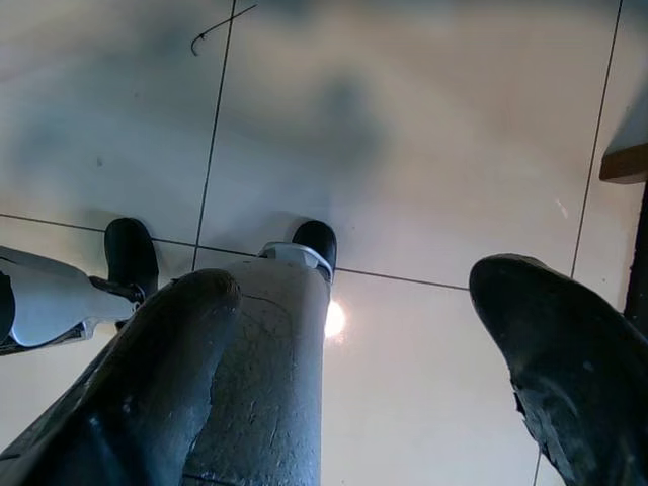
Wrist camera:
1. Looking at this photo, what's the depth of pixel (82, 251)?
59.8 centimeters.
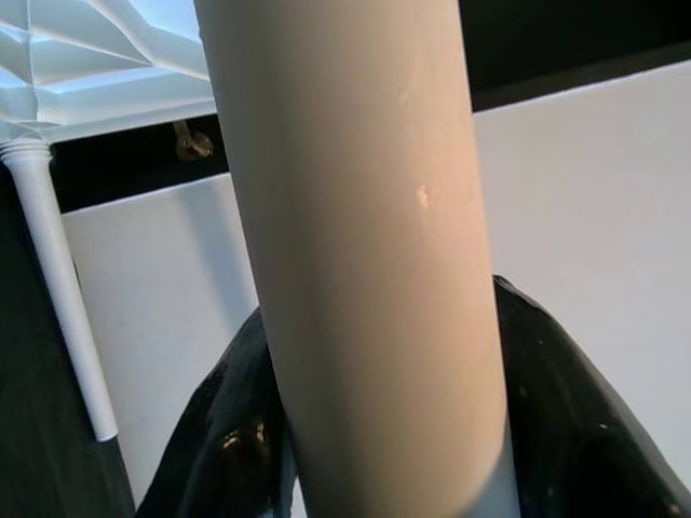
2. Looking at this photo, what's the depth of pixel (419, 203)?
5.6 centimeters.
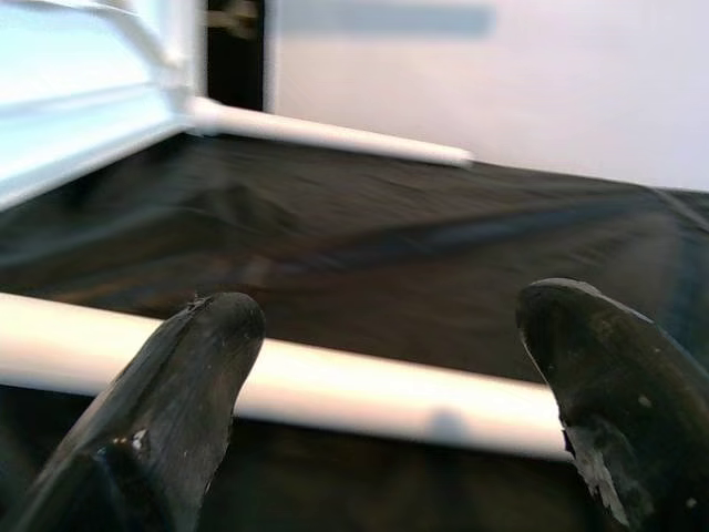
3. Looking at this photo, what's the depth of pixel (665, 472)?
6.1 centimeters.
